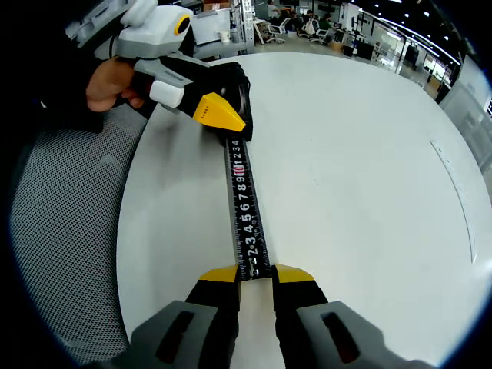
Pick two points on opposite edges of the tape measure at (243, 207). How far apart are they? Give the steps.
Actual span ~ 2.1 cm
Edge pixels: (232, 210), (257, 205)
Apparent span = sqrt((257 - 232)**2 + (210 - 205)**2) = 25 px
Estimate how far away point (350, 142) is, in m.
0.18
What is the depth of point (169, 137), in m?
0.21
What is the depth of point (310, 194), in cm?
15.3
